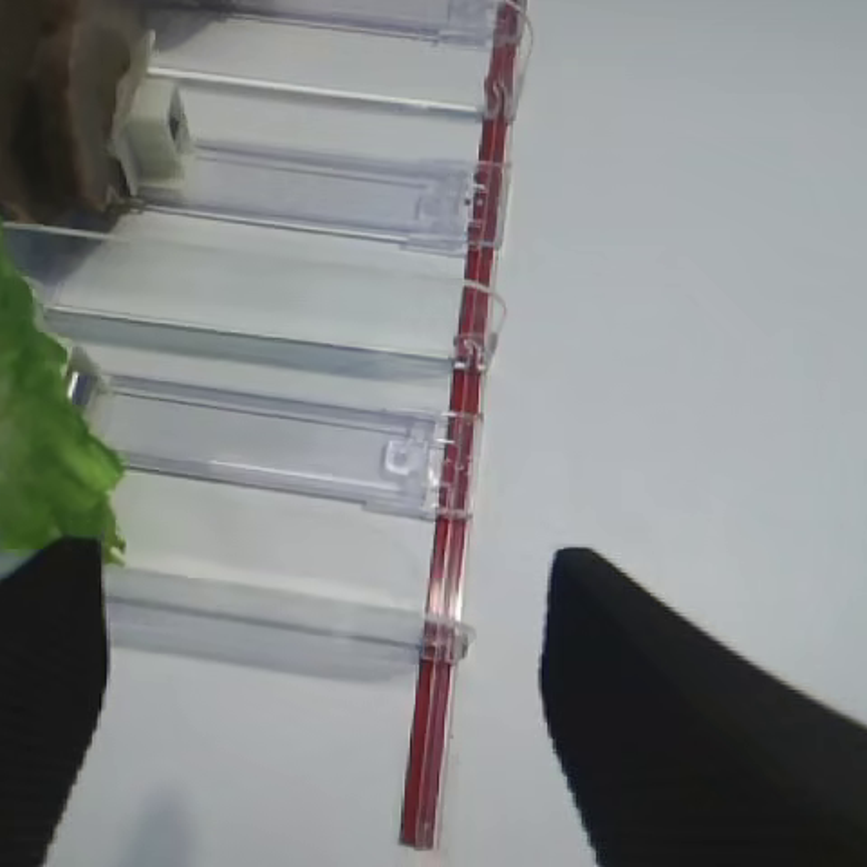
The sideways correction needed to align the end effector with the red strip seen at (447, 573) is 37 mm to the right.
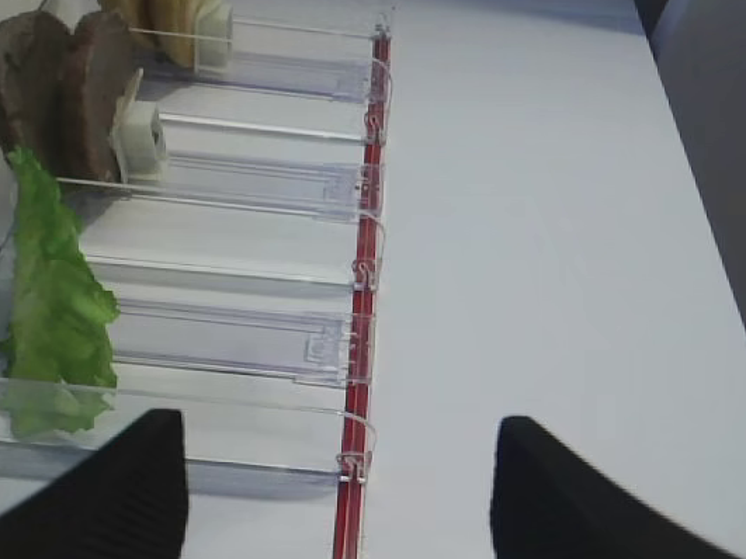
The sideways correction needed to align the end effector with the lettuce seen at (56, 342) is 111 mm to the left.
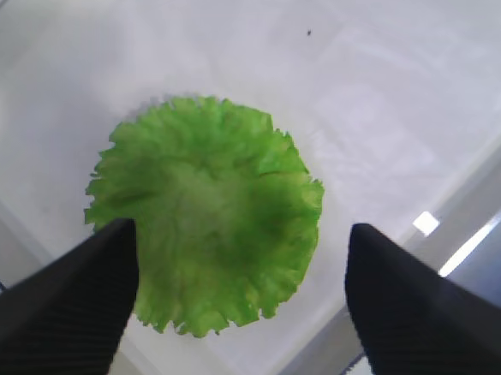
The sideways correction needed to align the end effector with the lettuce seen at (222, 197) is 12 mm to the left.
